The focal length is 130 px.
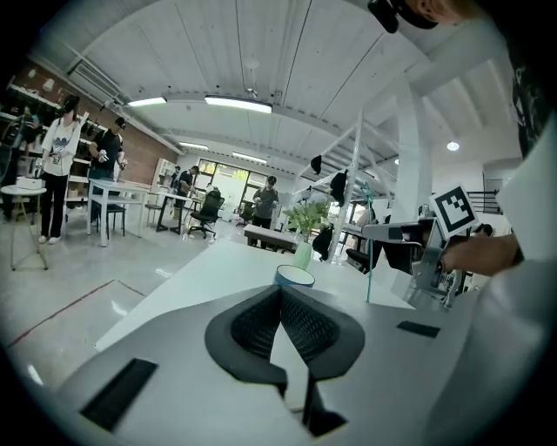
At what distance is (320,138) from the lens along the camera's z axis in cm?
306.2

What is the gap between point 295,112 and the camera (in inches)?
89.01

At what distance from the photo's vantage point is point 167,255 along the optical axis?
1.66m

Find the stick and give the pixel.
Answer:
[370, 263]

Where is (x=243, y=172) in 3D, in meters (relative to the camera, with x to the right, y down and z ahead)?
(-1.423, -1.968, 4.955)

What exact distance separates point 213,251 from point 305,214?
382mm

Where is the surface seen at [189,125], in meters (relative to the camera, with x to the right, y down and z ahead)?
(-3.118, -3.389, 3.432)

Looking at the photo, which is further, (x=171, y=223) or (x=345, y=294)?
(x=171, y=223)

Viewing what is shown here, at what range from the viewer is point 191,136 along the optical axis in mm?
3924

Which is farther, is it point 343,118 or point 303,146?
point 303,146

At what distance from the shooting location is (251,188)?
4.98 meters

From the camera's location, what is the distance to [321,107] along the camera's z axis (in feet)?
6.57

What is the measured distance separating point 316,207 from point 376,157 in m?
1.59

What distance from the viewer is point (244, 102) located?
1.80m

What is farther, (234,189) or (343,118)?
(234,189)

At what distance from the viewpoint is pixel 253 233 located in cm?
172.7

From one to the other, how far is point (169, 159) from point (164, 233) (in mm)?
4795

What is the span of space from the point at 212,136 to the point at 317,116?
3796 millimetres

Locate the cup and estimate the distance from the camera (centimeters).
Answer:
(294, 275), 27.2 centimeters
